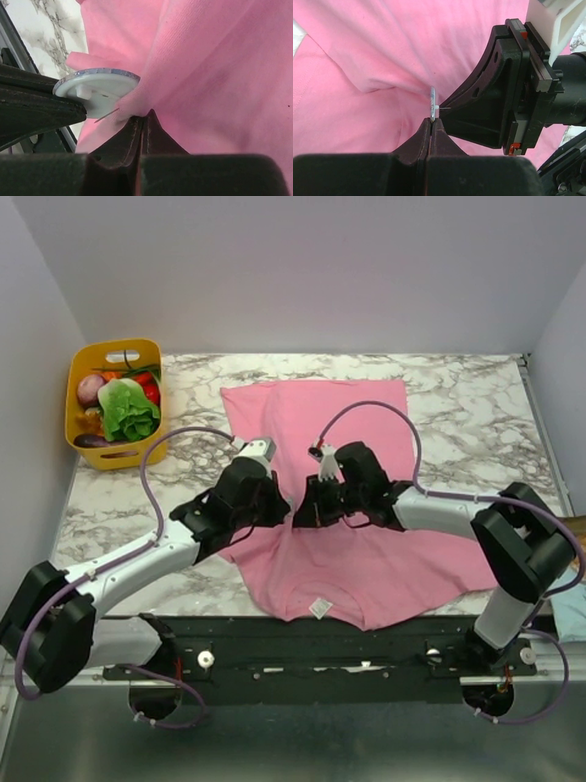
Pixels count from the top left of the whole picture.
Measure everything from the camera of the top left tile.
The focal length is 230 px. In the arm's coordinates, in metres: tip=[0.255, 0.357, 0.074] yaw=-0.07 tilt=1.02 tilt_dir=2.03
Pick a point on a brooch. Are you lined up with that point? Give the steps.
Brooch: pixel (97, 86)
Spot straight below the gripper: (187, 105)
Gap right in the image ≈ 0.018 m (as if seen from straight overhead; perspective puts the point's pixel left of the landing spot)
Gap up in the image ≈ 0.021 m
Image right, in the arm's axes = (cos(yaw), sin(yaw)) = (cos(-0.07), sin(-0.07)) = (0.998, -0.070)
Image up, in the arm's axes = (-sin(yaw), cos(yaw)) = (0.070, 0.998)
Move = gap right * image right + gap up * image up = 0.018 * (0.998, -0.070) + 0.021 * (0.070, 0.998) = (0.019, 0.020) m
Target = tip + move = (0.255, 0.357) + (0.019, 0.020) = (0.274, 0.377) m
Distance to move = sqrt(0.019^2 + 0.020^2) = 0.028 m
Lined up (within 0.02 m)? 0.028 >= 0.02, so no
